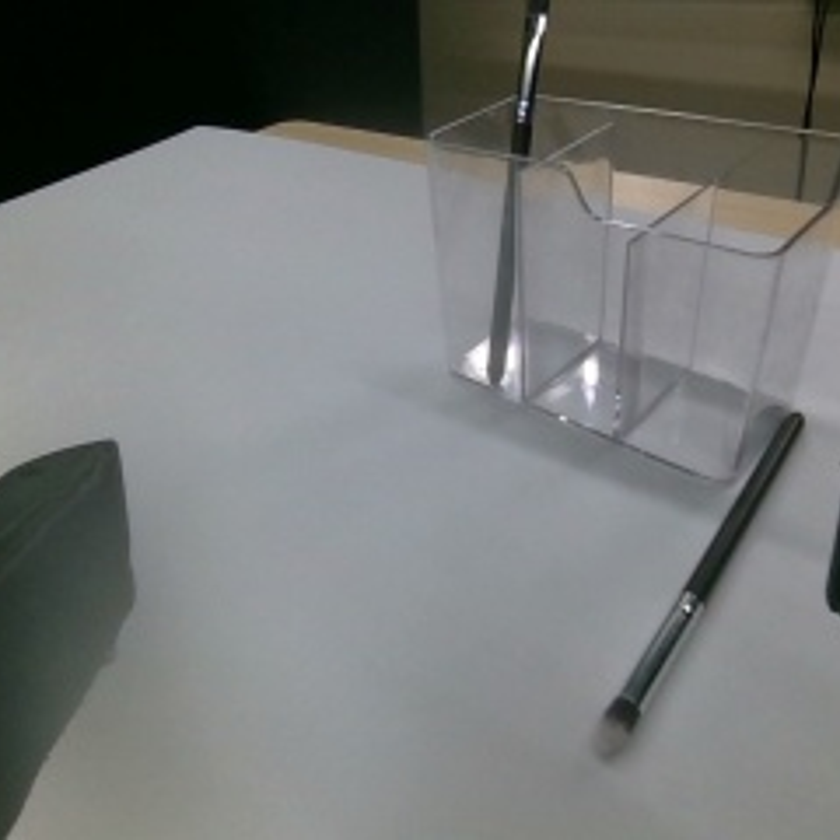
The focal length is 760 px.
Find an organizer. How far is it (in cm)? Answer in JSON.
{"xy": [645, 229], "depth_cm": 22.2}
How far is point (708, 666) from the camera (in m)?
0.202
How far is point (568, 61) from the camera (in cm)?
149.8
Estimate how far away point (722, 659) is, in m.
0.203
